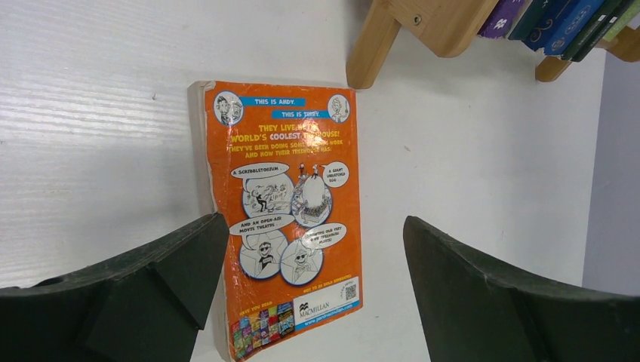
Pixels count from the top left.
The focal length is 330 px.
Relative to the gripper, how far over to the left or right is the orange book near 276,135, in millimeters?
31mm to the left
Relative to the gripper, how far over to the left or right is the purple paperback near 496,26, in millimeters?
113mm to the right
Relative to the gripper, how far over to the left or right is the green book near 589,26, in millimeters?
188mm to the right
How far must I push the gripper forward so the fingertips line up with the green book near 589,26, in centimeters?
14.8cm
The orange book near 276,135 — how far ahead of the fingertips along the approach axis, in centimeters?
9.4cm
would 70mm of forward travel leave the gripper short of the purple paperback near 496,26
yes
